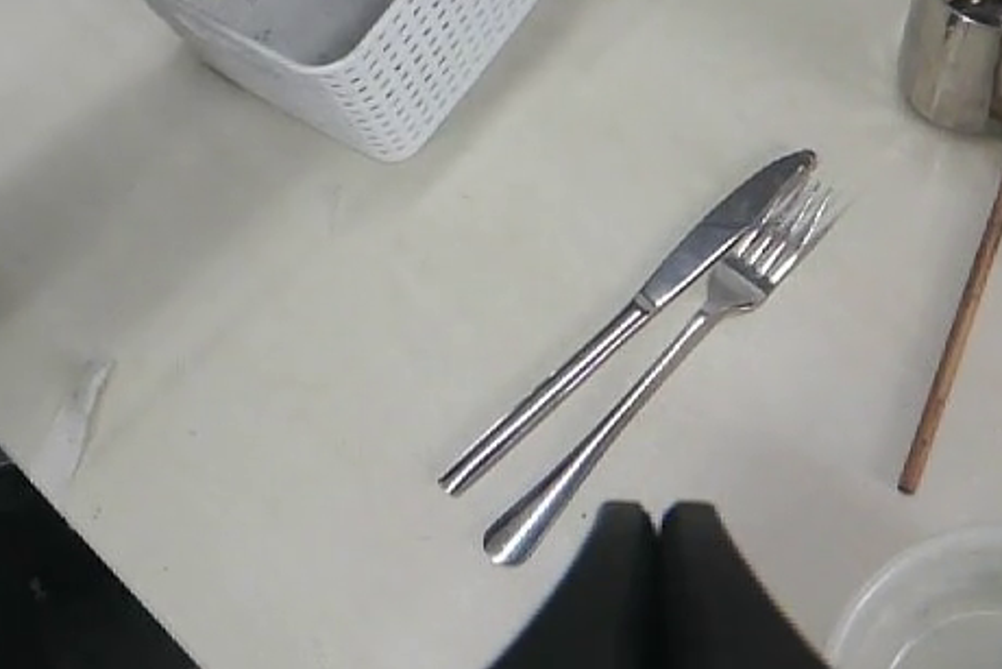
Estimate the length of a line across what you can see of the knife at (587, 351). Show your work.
Actual size ≈ 20.9 cm
Edges: (443, 484), (806, 151)
Size in the image = sqrt((806 - 443)^2 + (484 - 151)^2) = 493 px
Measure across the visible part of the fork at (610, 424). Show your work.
Actual size ≈ 20.9 cm
Edges: (491, 556), (827, 187)
Size in the image = sqrt((827 - 491)^2 + (556 - 187)^2) = 499 px
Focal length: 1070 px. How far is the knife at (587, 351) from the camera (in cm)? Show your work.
Distance = focal length * actual size / size in the image = 1070 * 20.9 / 493 = 45.4 cm
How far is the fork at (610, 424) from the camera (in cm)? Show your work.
Distance = focal length * actual size / size in the image = 1070 * 20.9 / 499 = 44.8 cm
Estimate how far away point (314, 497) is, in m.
0.44
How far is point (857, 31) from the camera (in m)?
0.49
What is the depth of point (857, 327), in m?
0.44
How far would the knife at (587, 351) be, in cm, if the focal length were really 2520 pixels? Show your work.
Distance = focal length * actual size / size in the image = 2520 * 20.9 / 493 = 106.8 cm
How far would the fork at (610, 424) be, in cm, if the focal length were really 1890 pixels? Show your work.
Distance = focal length * actual size / size in the image = 1890 * 20.9 / 499 = 79.2 cm
